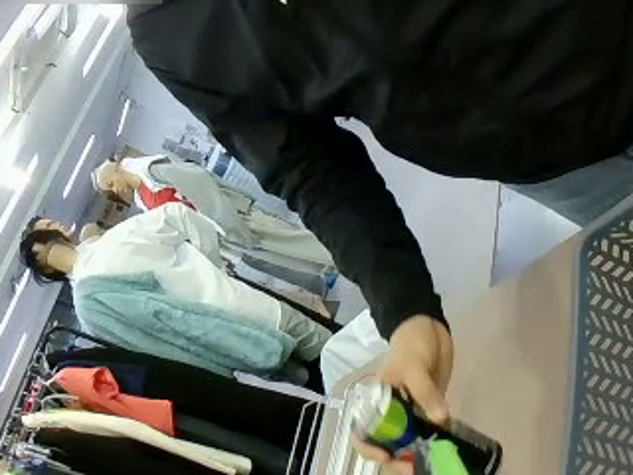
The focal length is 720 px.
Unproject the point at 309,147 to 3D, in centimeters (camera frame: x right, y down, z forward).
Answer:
(-0.7, -9.9, 79.1)

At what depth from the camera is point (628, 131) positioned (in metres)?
0.717

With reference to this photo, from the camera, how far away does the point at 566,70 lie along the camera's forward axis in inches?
25.84

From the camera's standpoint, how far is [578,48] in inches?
25.23

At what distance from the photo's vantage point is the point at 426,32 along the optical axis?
624mm

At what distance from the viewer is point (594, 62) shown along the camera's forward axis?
65.3 centimetres

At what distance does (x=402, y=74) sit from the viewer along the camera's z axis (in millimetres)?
664

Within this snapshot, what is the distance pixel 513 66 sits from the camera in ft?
2.145

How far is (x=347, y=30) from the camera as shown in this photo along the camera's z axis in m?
0.637

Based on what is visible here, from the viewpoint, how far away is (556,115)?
686 millimetres
